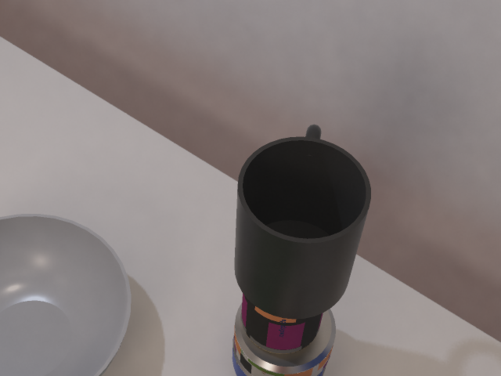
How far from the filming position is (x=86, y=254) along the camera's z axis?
27.64 inches

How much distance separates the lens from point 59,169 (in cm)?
81.2

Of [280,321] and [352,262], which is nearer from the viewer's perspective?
[352,262]

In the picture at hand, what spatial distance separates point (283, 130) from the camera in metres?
0.879

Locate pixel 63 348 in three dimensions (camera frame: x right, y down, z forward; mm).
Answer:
(-168, 144, 680)

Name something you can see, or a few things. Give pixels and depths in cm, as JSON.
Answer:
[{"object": "mug", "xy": [299, 206], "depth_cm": 52.9}]

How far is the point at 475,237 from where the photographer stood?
2.606 ft

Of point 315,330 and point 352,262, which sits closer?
point 352,262

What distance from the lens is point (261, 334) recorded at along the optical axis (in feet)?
1.950

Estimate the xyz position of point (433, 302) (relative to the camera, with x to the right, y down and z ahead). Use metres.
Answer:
(0.176, 0.111, 0.731)

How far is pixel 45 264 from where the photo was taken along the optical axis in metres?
0.715

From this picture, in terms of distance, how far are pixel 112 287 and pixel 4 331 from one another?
10.7 centimetres

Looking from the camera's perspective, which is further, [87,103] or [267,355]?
[87,103]

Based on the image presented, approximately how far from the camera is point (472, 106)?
26.87 inches

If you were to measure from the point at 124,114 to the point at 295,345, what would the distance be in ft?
1.246

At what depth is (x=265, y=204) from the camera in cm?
51.8

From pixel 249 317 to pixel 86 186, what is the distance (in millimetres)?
287

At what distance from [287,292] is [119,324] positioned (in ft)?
0.779
